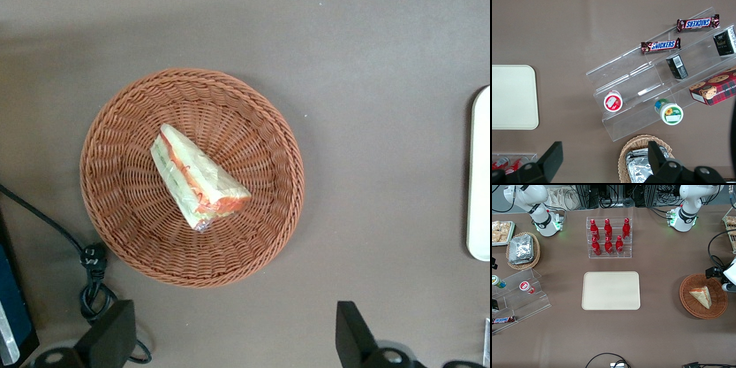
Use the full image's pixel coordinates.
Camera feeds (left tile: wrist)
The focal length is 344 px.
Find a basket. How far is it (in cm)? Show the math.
Position in the image: (120, 219)
Endpoints: (112, 97), (273, 259)
Apparent size = sqrt((273 - 112)**2 + (259 - 97)**2) = 228 px
Physical size ~ 28.9 cm
Distance from the camera = focal length * physical size / apparent size = 344 * 28.9 / 228 = 43.6 cm
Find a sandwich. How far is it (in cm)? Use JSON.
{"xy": [196, 177], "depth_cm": 39.1}
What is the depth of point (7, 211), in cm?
50.5
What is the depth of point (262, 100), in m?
0.413
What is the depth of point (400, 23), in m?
0.443
